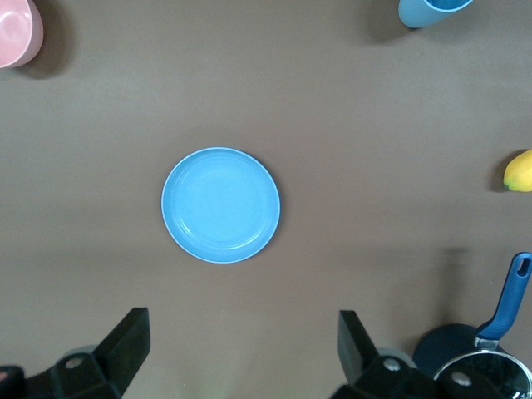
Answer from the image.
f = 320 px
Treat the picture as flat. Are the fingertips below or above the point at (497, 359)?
above
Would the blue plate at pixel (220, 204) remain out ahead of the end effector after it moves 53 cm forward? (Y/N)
N
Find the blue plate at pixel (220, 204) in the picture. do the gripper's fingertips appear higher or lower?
lower
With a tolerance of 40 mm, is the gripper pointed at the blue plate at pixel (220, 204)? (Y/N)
N
